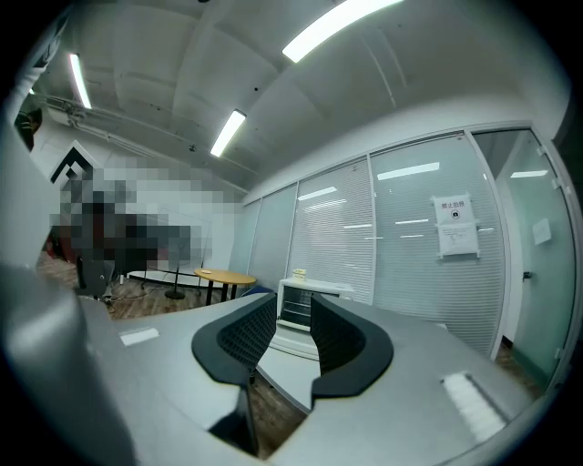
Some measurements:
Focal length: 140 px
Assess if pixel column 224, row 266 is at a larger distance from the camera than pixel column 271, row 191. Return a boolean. True
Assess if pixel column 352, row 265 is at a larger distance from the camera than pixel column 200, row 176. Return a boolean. False
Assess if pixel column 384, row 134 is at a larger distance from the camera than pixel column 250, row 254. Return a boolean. False
